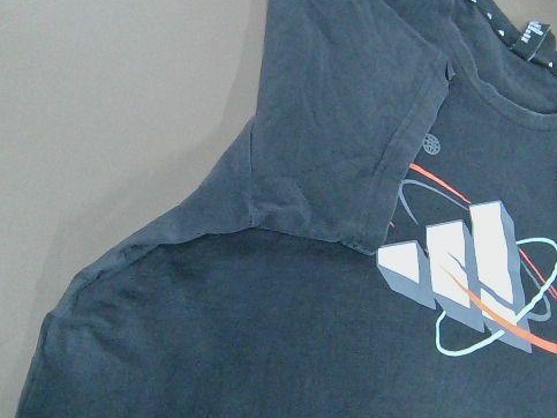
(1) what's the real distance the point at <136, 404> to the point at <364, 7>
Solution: My estimate is 0.355 metres.
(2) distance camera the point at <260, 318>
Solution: 0.342 metres.
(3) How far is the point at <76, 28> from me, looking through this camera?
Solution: It's roughly 0.356 metres from the lens.
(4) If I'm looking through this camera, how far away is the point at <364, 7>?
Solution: The depth is 0.457 metres.
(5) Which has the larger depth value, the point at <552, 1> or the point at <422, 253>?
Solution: The farther one is the point at <552, 1>.
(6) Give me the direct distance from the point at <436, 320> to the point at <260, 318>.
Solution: Somewhere around 0.146 metres.
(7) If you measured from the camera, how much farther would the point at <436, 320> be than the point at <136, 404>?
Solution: That's about 0.107 metres.
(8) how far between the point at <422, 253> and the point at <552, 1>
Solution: approx 0.334 metres
